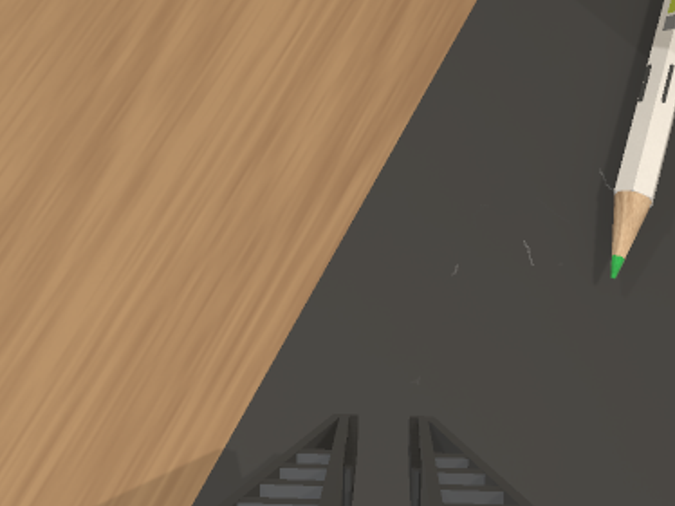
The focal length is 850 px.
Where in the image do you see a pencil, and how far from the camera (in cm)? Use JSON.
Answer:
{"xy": [674, 37], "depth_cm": 20.7}

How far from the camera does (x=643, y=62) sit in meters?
0.215

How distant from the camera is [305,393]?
0.601ft

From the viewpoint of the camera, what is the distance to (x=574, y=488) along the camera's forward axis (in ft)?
0.620

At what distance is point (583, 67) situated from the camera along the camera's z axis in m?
0.211

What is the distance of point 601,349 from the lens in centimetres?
19.7

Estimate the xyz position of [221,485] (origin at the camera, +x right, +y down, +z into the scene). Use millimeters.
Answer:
(-24, 47, 176)

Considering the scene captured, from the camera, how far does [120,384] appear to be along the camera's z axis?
17.7cm

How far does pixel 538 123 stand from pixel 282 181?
0.065 m

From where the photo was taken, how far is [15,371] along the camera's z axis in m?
0.174

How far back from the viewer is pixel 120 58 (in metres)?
0.191

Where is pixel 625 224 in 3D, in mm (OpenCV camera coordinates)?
(68, -7, 196)
